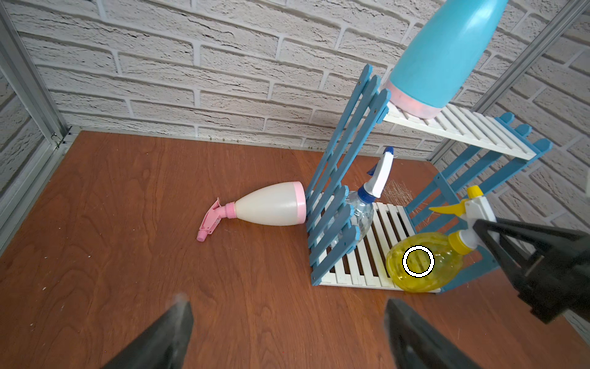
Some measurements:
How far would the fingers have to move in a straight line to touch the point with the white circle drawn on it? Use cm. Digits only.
34.0

